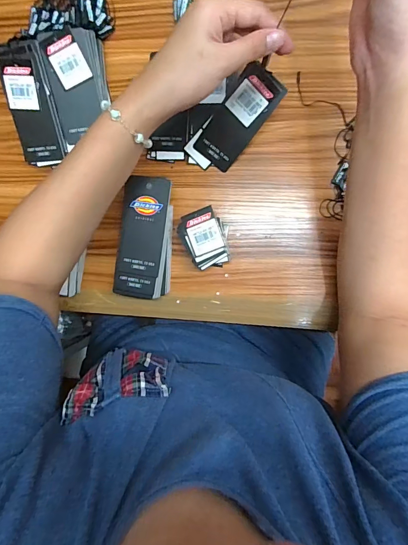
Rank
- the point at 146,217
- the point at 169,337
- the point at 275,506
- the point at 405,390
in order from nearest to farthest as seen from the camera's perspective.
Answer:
the point at 275,506 → the point at 405,390 → the point at 146,217 → the point at 169,337

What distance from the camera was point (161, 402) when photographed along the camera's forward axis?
0.263 metres

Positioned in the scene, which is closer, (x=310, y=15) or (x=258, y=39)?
(x=258, y=39)

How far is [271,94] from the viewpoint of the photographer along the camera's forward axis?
354 millimetres

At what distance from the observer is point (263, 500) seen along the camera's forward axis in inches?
8.25

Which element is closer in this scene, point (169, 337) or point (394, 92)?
point (394, 92)

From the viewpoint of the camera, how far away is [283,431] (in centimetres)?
25.6

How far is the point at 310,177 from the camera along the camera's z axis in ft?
1.294

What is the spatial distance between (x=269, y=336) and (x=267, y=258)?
14.3cm

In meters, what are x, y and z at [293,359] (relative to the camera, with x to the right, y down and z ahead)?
(0.131, 0.127, 0.497)

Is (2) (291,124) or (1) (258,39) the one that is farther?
(2) (291,124)

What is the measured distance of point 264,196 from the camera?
409 millimetres

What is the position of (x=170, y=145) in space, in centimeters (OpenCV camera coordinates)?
(-4.0, -15.3, 40.9)

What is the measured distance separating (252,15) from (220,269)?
0.811ft

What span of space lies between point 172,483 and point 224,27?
323mm

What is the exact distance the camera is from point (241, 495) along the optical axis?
0.215 m

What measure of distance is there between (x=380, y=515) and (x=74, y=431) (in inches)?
7.96

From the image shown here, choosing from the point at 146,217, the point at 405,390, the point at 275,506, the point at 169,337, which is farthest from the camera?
the point at 169,337

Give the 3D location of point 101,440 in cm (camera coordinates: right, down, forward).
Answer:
(-6.8, 11.1, 22.7)

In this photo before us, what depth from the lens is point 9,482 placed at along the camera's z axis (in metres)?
0.179

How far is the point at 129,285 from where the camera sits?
0.391 meters

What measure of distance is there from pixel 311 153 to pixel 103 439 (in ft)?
1.161

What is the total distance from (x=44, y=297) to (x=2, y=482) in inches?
6.74
